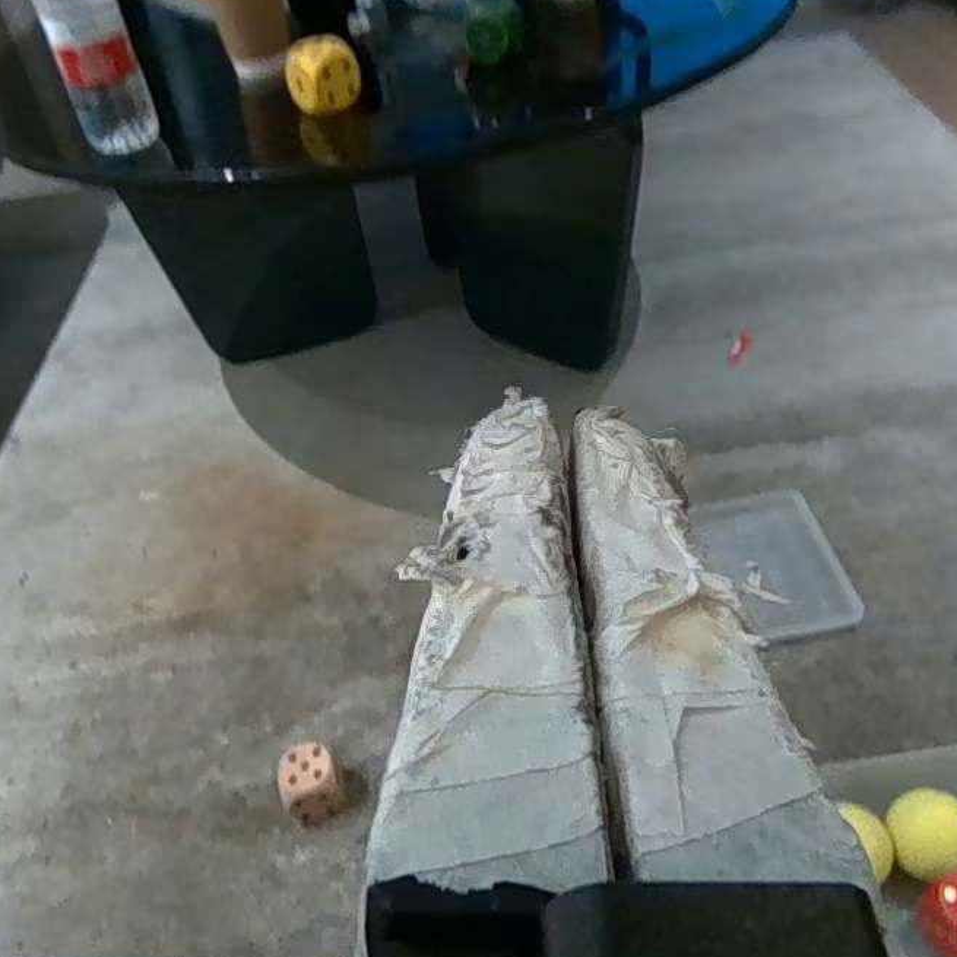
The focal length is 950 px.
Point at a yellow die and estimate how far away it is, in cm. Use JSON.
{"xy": [325, 69], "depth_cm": 82.7}
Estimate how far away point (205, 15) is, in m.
1.150
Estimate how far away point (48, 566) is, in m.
1.100
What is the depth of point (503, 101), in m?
0.830
